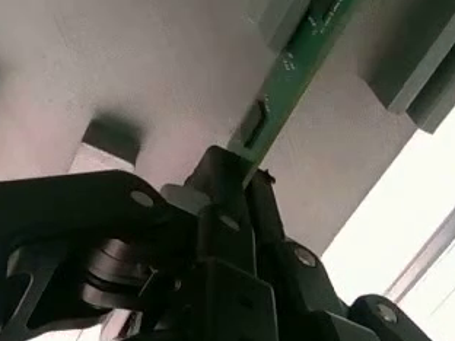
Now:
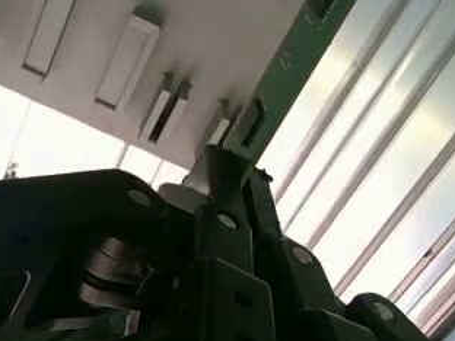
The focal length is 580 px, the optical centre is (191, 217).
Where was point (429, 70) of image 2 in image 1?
out of view
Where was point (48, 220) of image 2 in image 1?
on the gripper
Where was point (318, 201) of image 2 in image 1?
out of view
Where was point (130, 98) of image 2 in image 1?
hidden
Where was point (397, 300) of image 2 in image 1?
out of view
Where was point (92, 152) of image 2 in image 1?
hidden
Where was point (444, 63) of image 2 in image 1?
out of view
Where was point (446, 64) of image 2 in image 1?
out of view
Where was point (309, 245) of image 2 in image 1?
out of view
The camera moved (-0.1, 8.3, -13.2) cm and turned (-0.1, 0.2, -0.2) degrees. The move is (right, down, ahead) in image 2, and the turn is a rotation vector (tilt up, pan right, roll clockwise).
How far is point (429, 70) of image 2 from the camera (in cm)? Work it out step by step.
In image 1: out of view, so can't triangulate
Depth ≈ 32.8 cm
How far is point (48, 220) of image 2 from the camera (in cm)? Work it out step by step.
In image 1: it moves with the camera, so can't triangulate
Depth ≈ 9.8 cm
